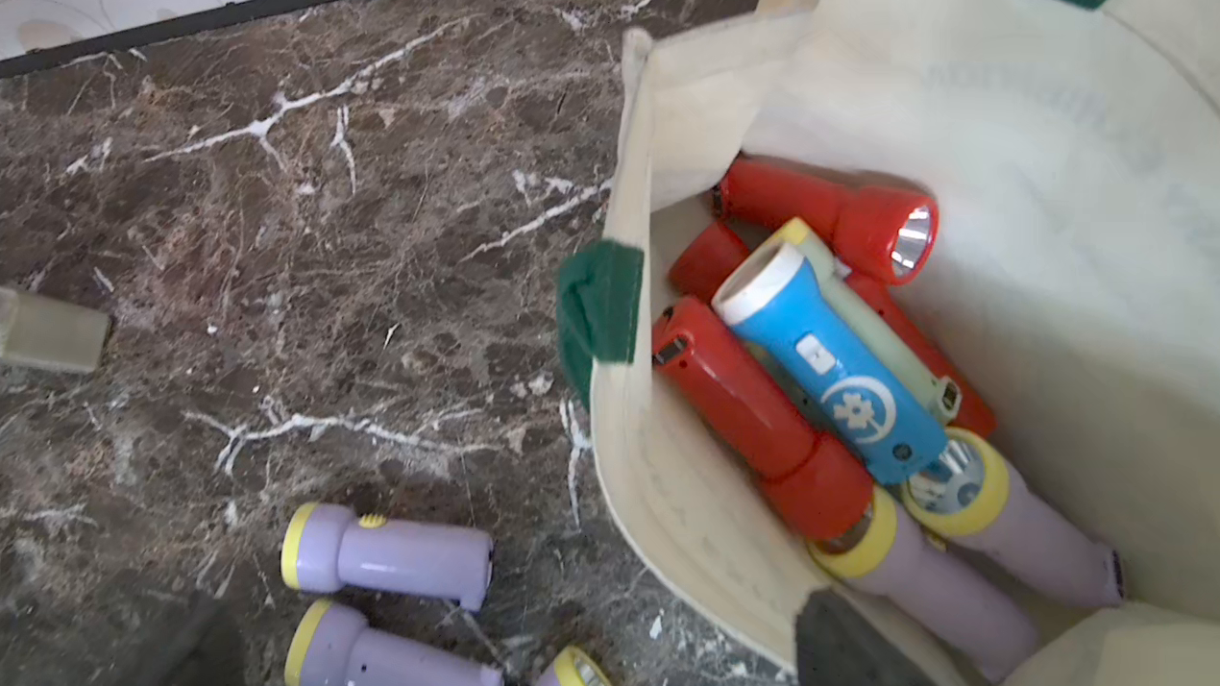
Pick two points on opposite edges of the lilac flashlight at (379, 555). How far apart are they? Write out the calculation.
True size: about 12.1 cm
Opposite edges: (283, 543), (490, 569)
Size in pixels = sqrt((490 - 283)^2 + (569 - 543)^2) = 209 px
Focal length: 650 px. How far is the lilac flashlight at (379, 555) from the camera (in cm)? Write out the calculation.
Distance = focal length * true size / size in pixels = 650 * 12.1 / 209 = 37.6 cm
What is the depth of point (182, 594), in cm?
42.4
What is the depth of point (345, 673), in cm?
36.1
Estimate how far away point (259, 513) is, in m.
0.429
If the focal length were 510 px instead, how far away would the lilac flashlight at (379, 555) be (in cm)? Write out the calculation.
Distance = focal length * true size / size in pixels = 510 * 12.1 / 209 = 29.5 cm
